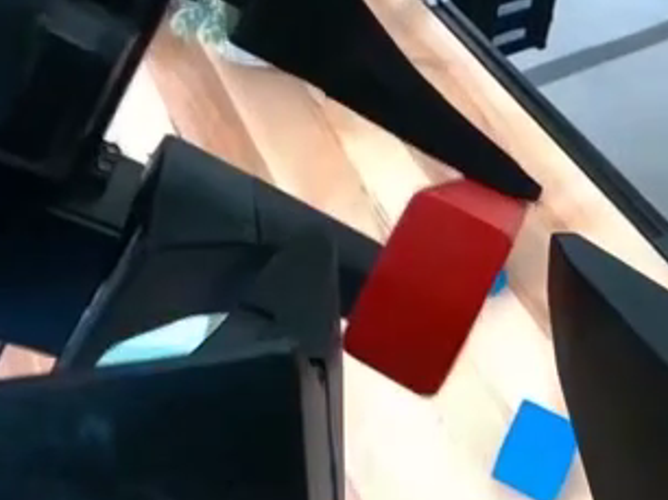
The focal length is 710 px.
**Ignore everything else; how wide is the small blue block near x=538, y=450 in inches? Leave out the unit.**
1.3

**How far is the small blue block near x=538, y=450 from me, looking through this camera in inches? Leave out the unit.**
12.6

